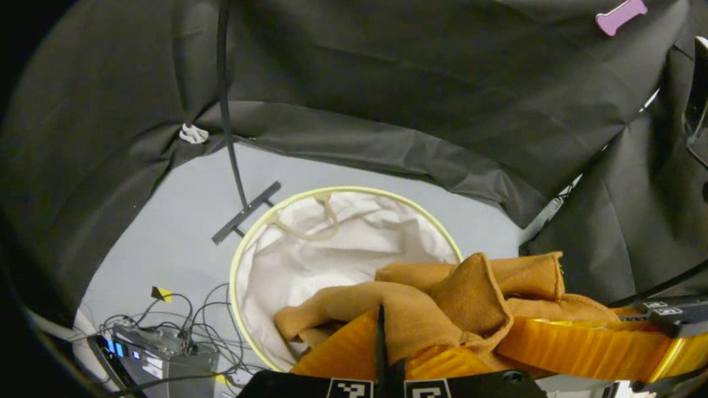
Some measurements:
- Checking: how far is the surface at 214,147 from the surface at 341,98?
- Estimated: 53.4 centimetres.
- Tell me how far it is between the surface at 383,92 and the surface at 488,169.
- It's about 49.8 centimetres.
- I need to know: is the surface at 488,169 nearer the camera than the surface at 335,22 is? Reply YES or NO.
- NO
- Distance between the surface at 335,22 and the surface at 363,104 please
- That's roughly 29.3 centimetres.
